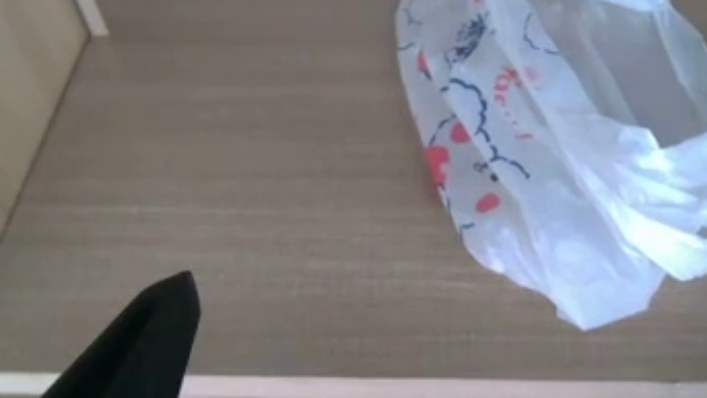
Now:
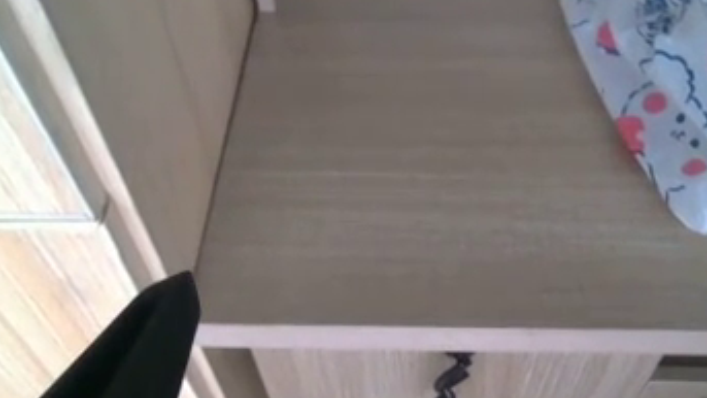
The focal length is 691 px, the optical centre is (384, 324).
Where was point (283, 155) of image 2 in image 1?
[85, 190]
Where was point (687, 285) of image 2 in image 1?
[474, 329]
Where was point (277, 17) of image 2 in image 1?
[110, 40]
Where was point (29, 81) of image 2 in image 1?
out of view
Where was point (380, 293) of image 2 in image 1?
hidden
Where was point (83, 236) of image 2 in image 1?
out of view
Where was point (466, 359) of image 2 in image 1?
out of view
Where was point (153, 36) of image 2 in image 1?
out of view
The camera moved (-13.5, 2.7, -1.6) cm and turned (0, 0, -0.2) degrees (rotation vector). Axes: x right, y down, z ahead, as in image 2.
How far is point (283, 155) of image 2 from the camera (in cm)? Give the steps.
Match in image 1: (85, 190)
Lens distortion: small
Corrected for the turn = (85, 190) rotated by (0, 0, 0.2) degrees = (85, 189)
Parallax in x = 85 - 283 = -198 px
Pixels from centre = 85 - 384 = -299 px
Depth = (focal length × move right - pixels from centre × move ahead) / parallax = (691 × (-13.5) - (-299) × (-1.6)) / (-198) = (-9328.5 - 478.4) / (-198) = -9806.9 / (-198) = 49.5 cm
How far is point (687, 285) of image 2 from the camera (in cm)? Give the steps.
Match in image 1: (474, 329)
Lens distortion: small
Corrected for the turn = (474, 329) rotated by (0, 0, 0.2) degrees = (474, 329)
Parallax in x = 474 - 687 = -213 px
Pixels from centre = 474 - 384 = 90 px
Depth = (focal length × move right - pixels from centre × move ahead) / parallax = (691 × (-13.5) - 90 × (-1.6)) / (-213) = (-9328.5 - (-144)) / (-213) = -9184.5 / (-213) = 43.1 cm
